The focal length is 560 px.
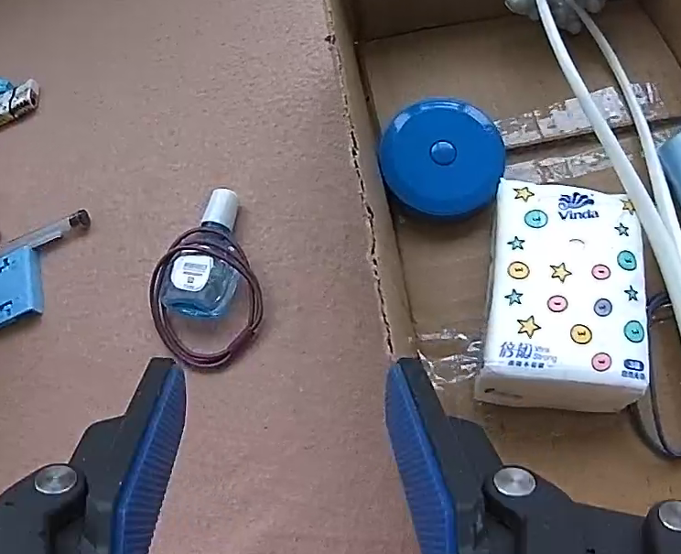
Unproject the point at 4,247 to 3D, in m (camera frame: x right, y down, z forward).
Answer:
(-0.176, -0.013, 0.259)

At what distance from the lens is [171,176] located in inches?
10.05

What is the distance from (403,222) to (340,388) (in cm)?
6.8

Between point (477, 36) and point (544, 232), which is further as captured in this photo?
point (477, 36)

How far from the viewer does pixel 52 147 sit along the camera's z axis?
0.920ft

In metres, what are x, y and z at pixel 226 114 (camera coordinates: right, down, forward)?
(-0.055, -0.079, 0.262)

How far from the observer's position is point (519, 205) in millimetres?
184

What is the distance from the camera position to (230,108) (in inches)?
10.38

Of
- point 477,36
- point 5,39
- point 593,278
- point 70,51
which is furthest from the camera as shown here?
point 5,39

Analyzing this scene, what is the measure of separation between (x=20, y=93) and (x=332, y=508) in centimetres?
29.0

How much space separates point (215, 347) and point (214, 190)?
72mm

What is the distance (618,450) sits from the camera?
173mm

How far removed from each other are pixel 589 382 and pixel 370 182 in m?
0.090

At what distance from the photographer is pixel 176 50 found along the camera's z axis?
0.287m

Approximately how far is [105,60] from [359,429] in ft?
0.830

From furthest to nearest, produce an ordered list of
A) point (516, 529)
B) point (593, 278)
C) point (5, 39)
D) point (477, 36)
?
point (5, 39), point (477, 36), point (593, 278), point (516, 529)

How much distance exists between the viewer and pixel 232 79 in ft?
0.888

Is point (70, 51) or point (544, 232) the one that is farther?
point (70, 51)

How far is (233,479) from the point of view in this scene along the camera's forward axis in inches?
7.87

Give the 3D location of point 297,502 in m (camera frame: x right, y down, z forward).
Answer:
(-0.014, 0.082, 0.193)

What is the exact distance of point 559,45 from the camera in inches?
7.46

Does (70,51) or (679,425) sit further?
(70,51)

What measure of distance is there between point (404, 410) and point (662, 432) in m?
0.126
